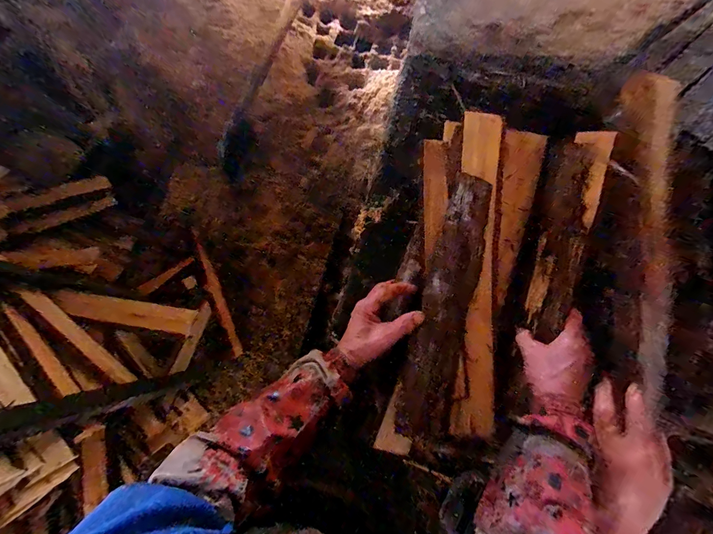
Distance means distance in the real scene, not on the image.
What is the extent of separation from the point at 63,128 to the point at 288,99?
82.4 cm

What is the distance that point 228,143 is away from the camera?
1.480 meters

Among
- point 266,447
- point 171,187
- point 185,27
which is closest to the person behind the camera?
point 266,447

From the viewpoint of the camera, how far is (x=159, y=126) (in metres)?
1.322

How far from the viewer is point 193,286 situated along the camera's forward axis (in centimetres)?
146.2

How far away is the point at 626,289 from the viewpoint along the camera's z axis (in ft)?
1.352

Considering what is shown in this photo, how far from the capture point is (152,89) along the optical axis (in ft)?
4.193

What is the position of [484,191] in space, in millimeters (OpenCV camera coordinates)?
(194, -114, 503)

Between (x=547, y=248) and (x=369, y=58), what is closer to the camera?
(x=547, y=248)

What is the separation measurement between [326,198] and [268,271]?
42.7 centimetres

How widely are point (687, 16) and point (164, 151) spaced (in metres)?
1.548

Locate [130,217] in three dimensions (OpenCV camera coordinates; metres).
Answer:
(-0.875, -0.191, 1.287)

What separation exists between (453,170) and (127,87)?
4.471ft

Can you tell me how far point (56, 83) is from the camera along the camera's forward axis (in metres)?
1.028

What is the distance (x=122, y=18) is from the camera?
3.599ft

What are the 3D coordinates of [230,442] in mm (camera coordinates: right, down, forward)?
(-138, 192, 362)

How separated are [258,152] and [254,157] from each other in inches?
1.16

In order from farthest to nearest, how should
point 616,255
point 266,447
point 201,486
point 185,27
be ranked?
point 185,27
point 616,255
point 266,447
point 201,486

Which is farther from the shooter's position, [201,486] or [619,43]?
[619,43]

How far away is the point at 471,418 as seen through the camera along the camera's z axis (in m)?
0.453

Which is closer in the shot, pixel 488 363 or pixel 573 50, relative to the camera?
pixel 488 363

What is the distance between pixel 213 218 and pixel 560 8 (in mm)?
1316

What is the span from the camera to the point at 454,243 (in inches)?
18.78
